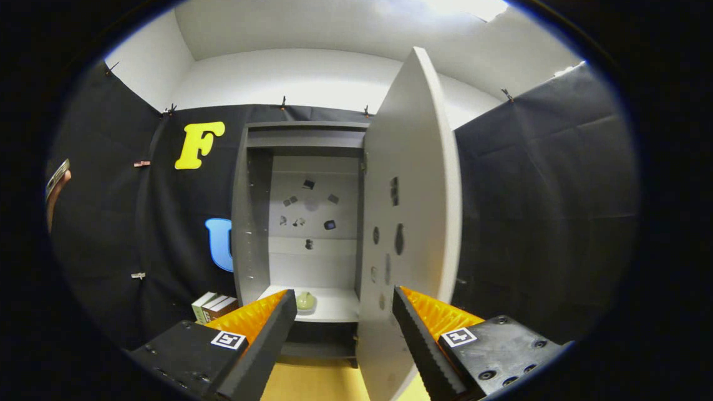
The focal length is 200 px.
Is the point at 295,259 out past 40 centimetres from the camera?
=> yes
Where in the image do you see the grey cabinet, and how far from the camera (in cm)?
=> 252,222, 58.9 centimetres
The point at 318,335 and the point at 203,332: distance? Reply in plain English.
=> Around 75.6 centimetres.
